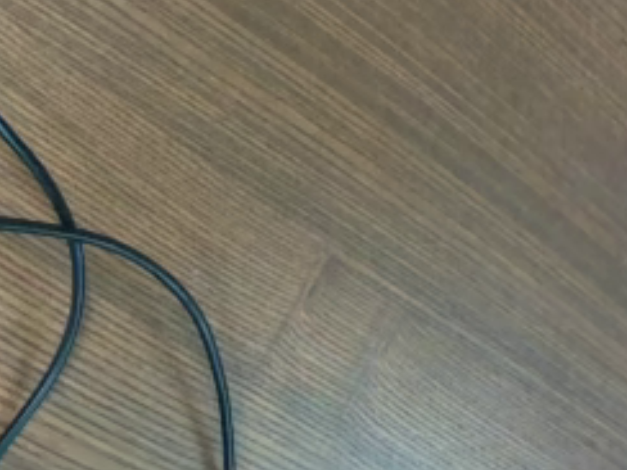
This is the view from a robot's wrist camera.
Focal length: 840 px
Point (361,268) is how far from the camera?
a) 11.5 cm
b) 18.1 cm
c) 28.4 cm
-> c
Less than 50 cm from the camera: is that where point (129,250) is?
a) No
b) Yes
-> b
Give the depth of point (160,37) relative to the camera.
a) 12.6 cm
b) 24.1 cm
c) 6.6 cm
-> b
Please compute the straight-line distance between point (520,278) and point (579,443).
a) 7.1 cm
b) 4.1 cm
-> a
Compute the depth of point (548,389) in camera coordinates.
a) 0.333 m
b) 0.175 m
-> a
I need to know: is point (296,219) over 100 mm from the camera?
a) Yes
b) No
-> a
